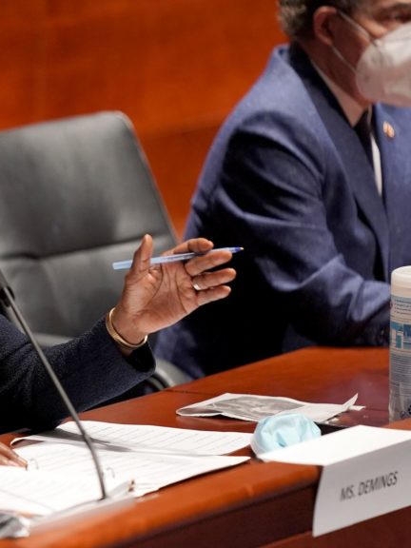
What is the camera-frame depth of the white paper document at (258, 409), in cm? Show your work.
Edges: (182, 407), (363, 408)
Real size parallel to the image plane ≈ 24.2 cm
Apparent size = √((363 - 182)² + (408 - 407)²) = 181 px
Focal length ≈ 8210 px
Depth = focal length · real size / apparent size = 8210 · 24.2 / 181 = 1097.7 cm
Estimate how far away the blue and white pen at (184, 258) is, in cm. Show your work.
Edges: (111, 267), (243, 250)
Real size parallel to the image plane ≈ 17.7 cm
Apparent size = √((243 - 111)² + (267 - 250)²) = 133 px
Depth = focal length · real size / apparent size = 8210 · 17.7 / 133 = 1092.6 cm
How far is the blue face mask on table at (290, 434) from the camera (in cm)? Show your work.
Edges: (250, 446), (317, 425)
Real size parallel to the image plane ≈ 9.2 cm
Apparent size = √((317 - 250)² + (446 - 425)²) = 70 px
Depth = focal length · real size / apparent size = 8210 · 9.2 / 70 = 1079.0 cm
